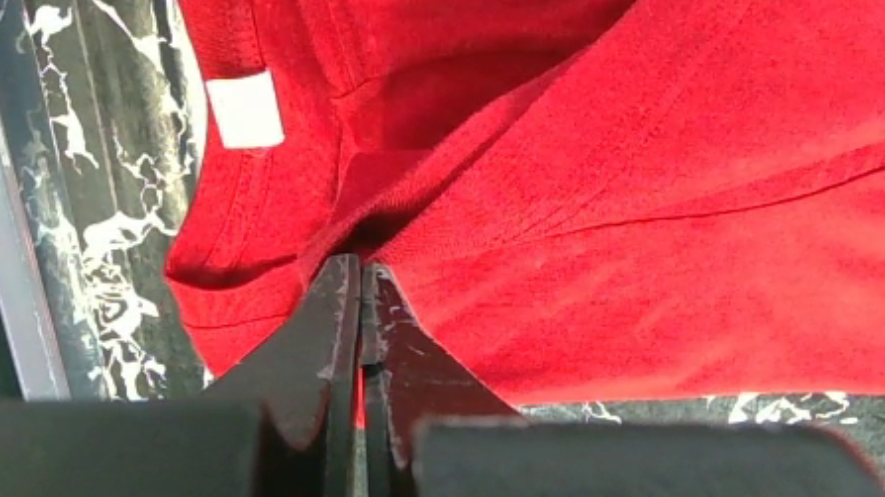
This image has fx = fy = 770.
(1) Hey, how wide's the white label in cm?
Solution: 2.1 centimetres
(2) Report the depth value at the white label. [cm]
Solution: 25.2 centimetres
